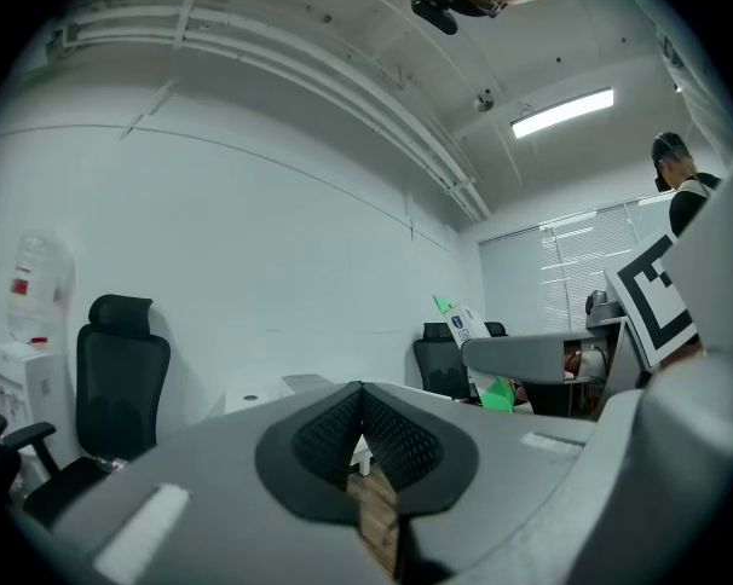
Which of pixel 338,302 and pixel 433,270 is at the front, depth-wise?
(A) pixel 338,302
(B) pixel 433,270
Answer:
(A)
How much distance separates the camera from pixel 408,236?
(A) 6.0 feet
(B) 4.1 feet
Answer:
(A)
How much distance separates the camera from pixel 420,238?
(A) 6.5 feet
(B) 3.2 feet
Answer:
(A)
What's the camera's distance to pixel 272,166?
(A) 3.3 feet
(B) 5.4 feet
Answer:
(A)
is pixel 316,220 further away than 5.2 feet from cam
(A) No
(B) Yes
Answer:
(A)
